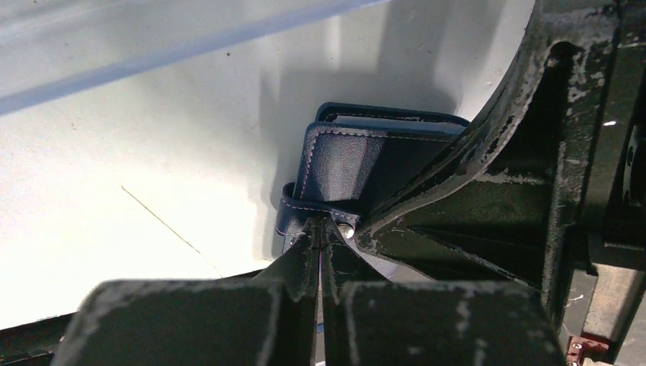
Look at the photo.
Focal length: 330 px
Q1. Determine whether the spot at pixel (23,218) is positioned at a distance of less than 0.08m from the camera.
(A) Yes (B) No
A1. (B)

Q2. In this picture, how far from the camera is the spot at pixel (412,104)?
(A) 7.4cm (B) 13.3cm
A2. (B)

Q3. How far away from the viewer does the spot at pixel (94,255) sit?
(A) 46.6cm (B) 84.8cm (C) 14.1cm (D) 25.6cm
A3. (C)

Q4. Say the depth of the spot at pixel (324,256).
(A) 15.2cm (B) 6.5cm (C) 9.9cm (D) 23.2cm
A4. (C)

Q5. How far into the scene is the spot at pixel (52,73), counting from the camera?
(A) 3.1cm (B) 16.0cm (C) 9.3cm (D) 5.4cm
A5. (C)

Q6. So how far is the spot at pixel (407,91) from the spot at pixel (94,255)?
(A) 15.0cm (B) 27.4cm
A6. (A)

